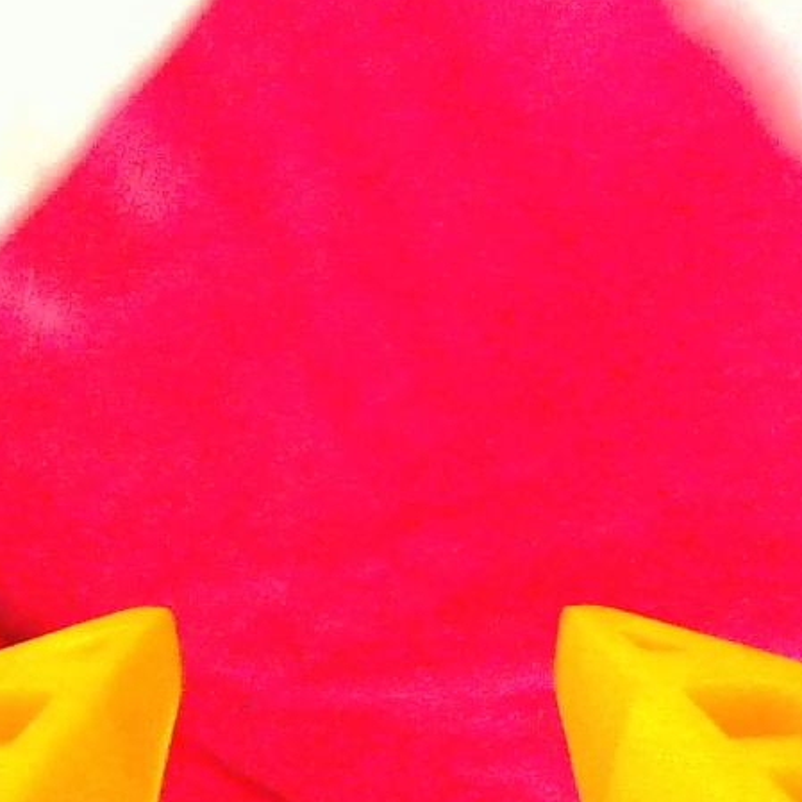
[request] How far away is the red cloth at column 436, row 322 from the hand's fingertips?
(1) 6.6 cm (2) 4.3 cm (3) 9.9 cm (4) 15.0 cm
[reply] 3
